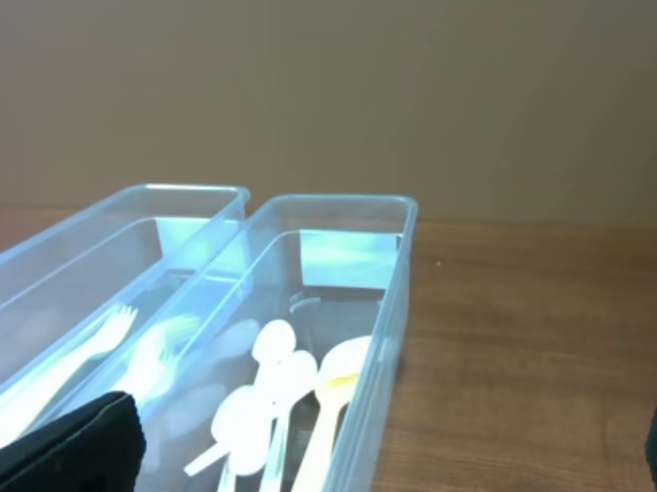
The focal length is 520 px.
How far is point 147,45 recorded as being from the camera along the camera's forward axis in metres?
0.640

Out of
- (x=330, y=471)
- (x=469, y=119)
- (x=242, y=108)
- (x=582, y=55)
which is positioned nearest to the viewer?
(x=330, y=471)

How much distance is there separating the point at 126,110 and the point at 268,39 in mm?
220

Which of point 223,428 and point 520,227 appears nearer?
point 223,428

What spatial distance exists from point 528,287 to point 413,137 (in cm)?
22.2

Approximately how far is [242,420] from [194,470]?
4.0 cm

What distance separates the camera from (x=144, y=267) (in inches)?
21.38

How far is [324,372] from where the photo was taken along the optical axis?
1.248 feet

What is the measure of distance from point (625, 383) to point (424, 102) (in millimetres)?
356

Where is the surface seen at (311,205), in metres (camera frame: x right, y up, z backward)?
(-0.013, 0.036, -0.460)

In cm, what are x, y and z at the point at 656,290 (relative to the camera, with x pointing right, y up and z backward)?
(30.4, -4.2, -45.1)

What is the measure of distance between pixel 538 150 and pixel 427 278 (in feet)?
0.659

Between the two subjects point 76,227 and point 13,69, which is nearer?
point 76,227

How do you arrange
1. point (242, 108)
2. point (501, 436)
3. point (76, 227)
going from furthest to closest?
1. point (242, 108)
2. point (76, 227)
3. point (501, 436)

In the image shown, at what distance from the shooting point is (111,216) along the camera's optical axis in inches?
19.61

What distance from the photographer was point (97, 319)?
47.0cm

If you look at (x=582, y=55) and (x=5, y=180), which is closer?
(x=582, y=55)

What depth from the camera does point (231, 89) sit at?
25.00 inches

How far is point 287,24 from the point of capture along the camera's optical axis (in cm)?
57.7

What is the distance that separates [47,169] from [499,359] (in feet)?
2.215

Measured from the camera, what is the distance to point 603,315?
0.425 meters

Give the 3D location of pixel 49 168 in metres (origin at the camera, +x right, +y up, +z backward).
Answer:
(-0.384, 0.110, -0.773)

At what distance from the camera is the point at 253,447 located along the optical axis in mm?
333
